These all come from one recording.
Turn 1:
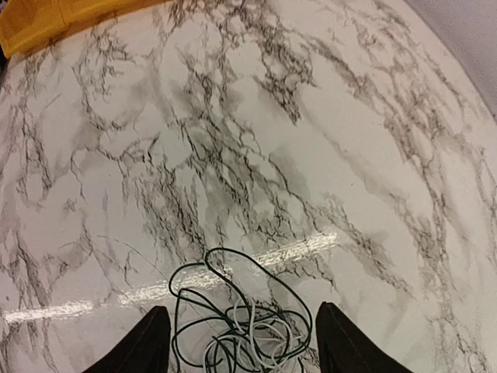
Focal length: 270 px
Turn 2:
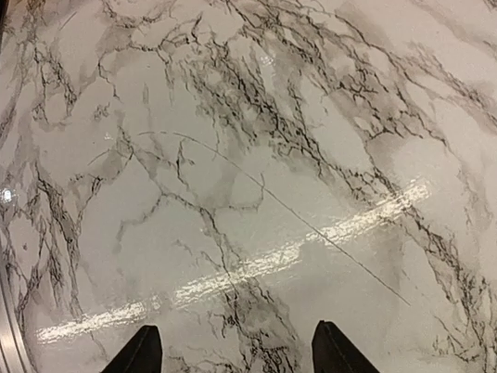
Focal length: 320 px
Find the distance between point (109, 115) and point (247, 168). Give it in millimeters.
121
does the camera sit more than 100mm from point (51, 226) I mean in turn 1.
yes
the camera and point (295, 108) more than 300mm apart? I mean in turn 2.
no
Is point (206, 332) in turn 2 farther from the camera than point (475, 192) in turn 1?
no
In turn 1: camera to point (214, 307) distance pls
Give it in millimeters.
199
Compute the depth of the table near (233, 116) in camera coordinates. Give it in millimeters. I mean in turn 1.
255
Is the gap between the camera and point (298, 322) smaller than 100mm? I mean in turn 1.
no
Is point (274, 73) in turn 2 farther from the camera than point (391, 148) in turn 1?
no
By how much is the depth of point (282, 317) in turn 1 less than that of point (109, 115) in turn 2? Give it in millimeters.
35
